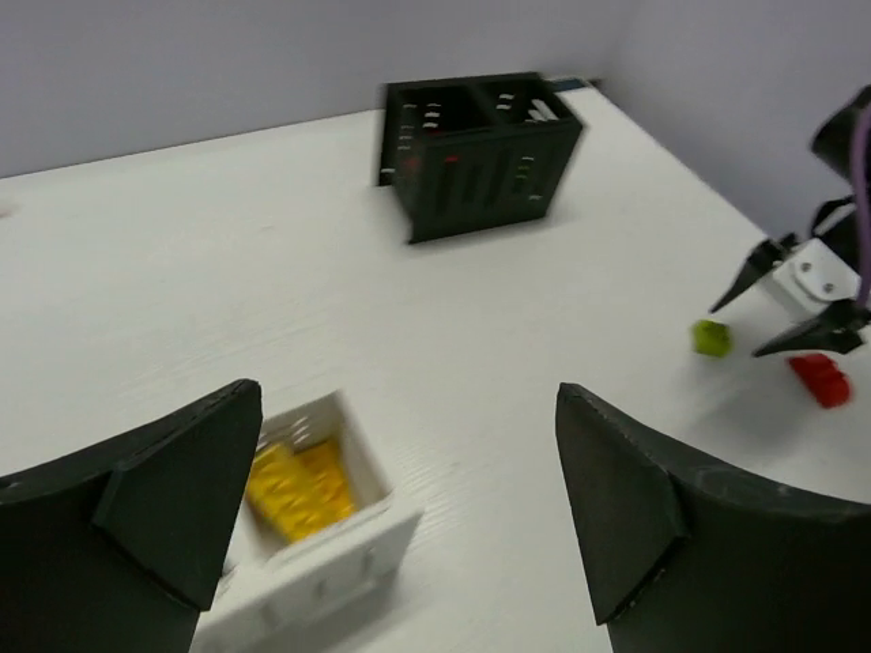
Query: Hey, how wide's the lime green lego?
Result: 3.7 centimetres
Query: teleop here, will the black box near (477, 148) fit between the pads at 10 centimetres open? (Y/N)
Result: N
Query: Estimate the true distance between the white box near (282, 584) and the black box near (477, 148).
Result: 41.4 centimetres
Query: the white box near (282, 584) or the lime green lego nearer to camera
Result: the white box
